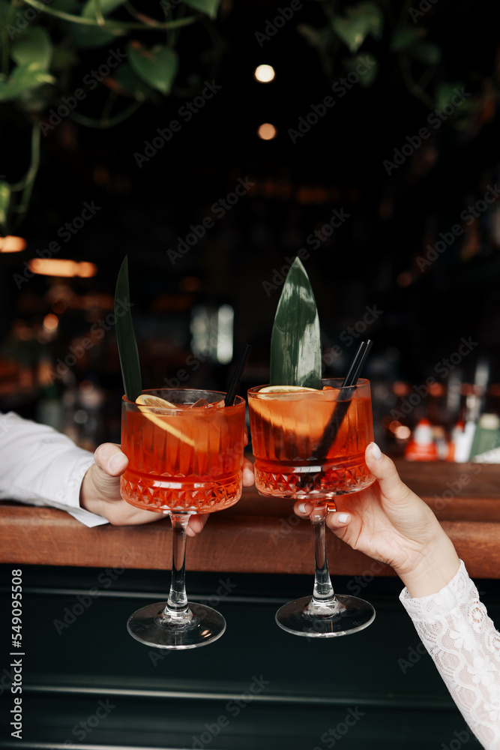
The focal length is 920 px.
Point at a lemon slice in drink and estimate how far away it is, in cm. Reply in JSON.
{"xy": [294, 410], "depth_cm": 68.8}
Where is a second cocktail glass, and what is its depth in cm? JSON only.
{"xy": [313, 475], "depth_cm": 69.6}
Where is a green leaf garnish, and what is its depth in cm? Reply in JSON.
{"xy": [127, 337], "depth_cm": 67.3}
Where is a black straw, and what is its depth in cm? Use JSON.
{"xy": [344, 403], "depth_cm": 69.7}
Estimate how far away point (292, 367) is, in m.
0.71
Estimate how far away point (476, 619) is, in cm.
73.6
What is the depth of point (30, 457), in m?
0.89
